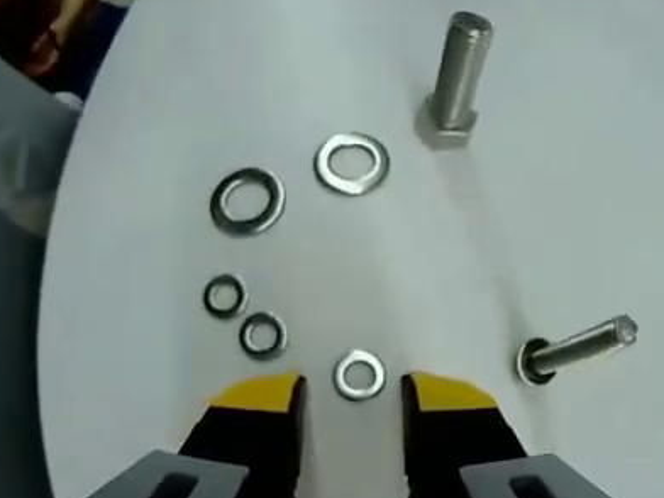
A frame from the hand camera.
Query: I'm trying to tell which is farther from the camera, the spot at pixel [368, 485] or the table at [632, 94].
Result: Depth comparison of the spot at pixel [368, 485] and the table at [632, 94]: the farther is the table at [632, 94].
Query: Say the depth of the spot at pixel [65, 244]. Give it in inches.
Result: The spot at pixel [65, 244] lies at roughly 6.3 in from the camera.
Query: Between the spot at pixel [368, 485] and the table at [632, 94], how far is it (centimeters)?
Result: Going straight from the table at [632, 94] to the spot at pixel [368, 485] covers 32.1 cm.
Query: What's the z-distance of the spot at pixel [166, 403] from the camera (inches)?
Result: In camera coordinates, the spot at pixel [166, 403] has a depth of 5.0 in.
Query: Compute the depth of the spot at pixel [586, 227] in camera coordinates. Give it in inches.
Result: From the viewpoint of this photo, the spot at pixel [586, 227] is 5.9 in away.
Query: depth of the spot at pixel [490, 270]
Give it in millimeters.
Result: Relative to the camera, the spot at pixel [490, 270] sits at a depth of 144 mm.
